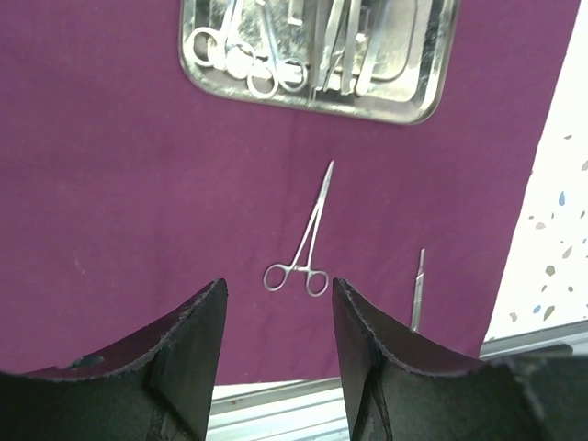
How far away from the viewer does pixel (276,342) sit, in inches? Roughly 15.0 in.
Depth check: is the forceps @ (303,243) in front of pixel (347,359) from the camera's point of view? no
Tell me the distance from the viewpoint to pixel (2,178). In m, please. That's 0.271 m.
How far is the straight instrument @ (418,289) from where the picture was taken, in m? The straight instrument @ (418,289) sits about 0.420 m away.
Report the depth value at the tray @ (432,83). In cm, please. Maybe 35.5 cm.
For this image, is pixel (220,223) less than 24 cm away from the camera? no
